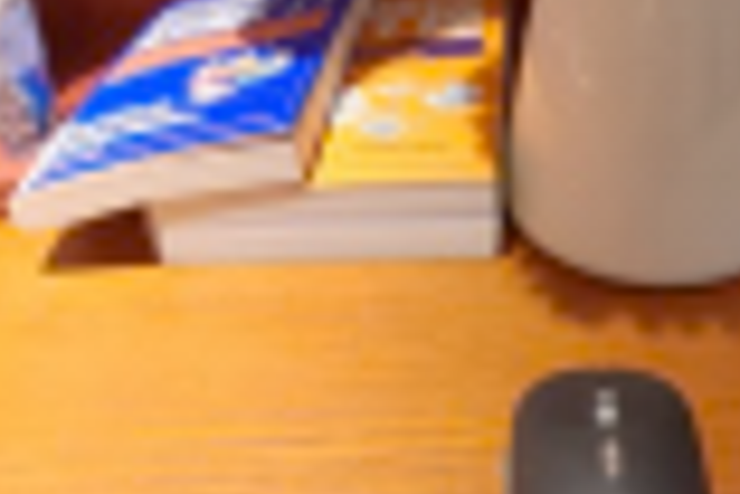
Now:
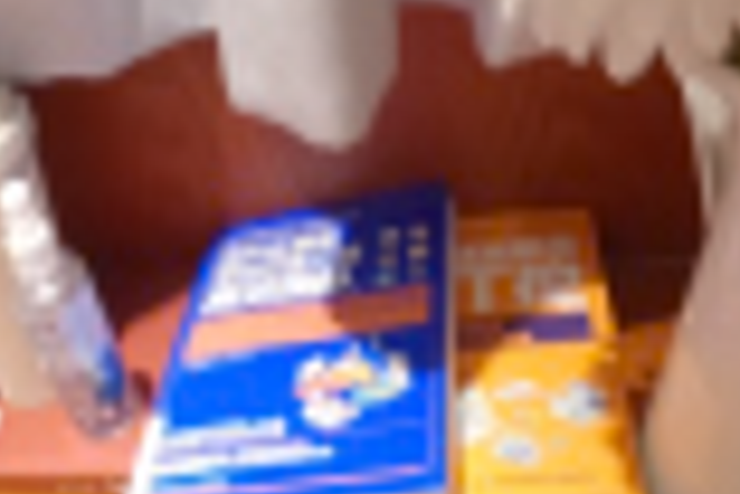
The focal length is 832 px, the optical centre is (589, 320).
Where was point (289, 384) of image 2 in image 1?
[184, 79]
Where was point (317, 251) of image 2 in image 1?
[242, 1]
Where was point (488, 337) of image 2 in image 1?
[382, 55]
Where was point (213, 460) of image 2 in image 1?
[100, 137]
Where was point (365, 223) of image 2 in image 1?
out of view
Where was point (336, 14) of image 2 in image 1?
out of view
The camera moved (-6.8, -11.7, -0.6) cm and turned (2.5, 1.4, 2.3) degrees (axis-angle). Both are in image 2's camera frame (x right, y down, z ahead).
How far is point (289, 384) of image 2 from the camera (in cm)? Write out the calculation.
In image 1: (184, 79)
Lens distortion: too large to triangulate
Depth ≈ 34.8 cm
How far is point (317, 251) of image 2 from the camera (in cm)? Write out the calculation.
In image 1: (242, 1)
Lens distortion: too large to triangulate
Depth ≈ 42.1 cm
